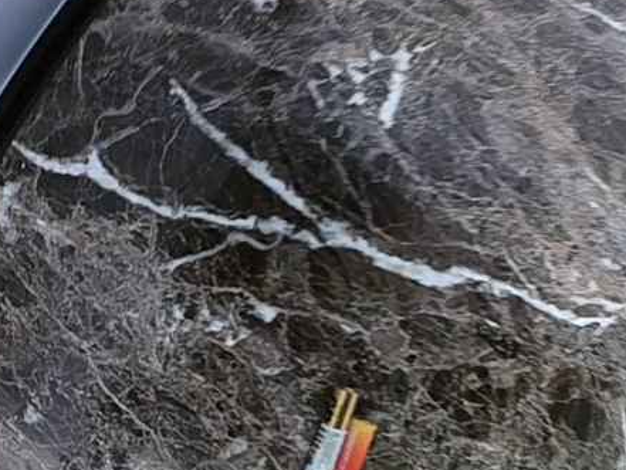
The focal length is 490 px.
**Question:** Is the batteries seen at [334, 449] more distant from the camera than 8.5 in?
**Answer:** no

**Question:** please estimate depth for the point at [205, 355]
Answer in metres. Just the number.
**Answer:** 0.177

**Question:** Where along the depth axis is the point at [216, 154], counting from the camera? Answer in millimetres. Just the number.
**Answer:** 187

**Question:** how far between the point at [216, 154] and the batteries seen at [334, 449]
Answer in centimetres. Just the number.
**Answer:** 12.1

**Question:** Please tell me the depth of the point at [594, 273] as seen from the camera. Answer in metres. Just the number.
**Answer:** 0.204

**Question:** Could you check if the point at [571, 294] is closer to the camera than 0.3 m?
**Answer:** yes

